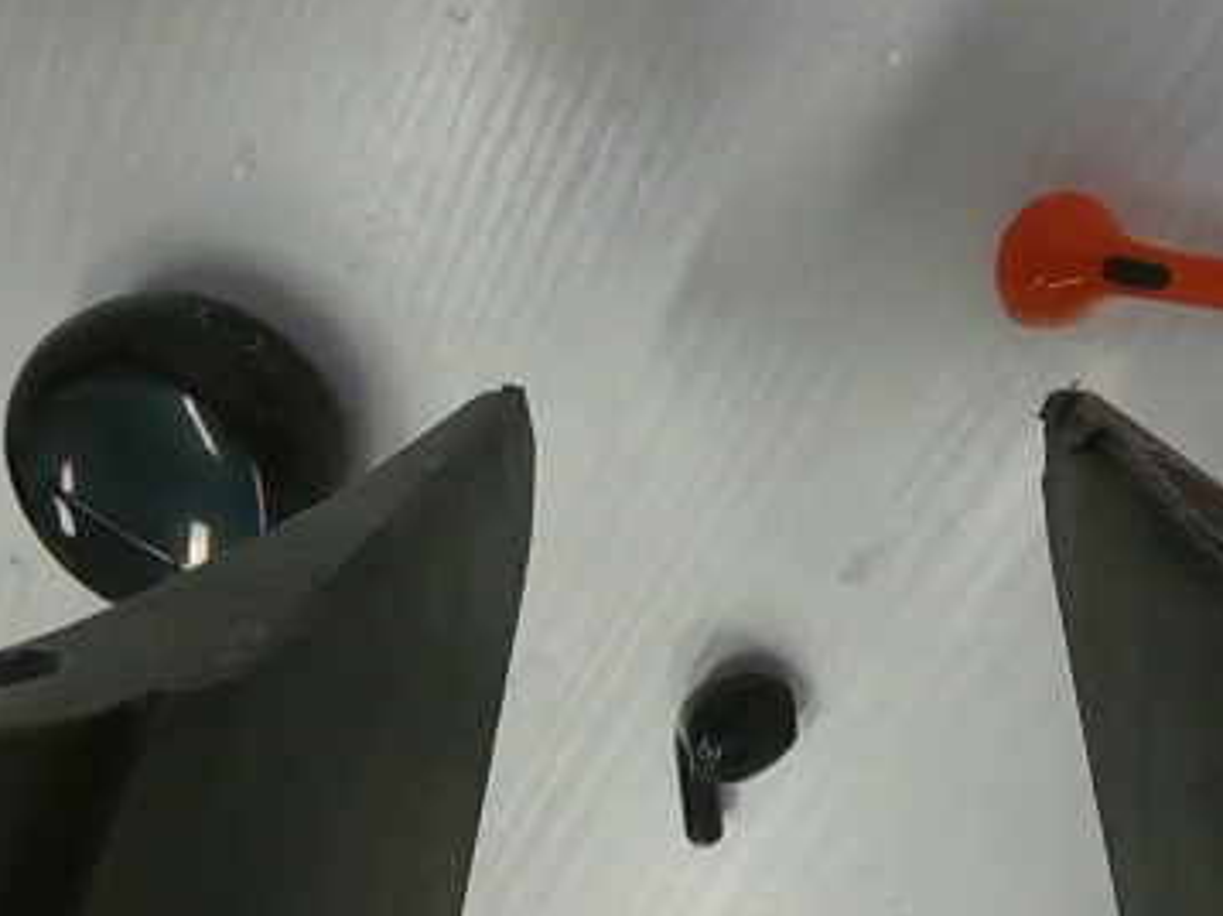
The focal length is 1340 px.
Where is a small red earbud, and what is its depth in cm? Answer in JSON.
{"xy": [1070, 254], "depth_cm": 15.4}
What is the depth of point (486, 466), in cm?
12.6
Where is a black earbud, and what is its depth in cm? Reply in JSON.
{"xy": [739, 716], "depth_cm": 18.6}
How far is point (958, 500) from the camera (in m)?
0.174
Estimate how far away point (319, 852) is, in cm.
8.4
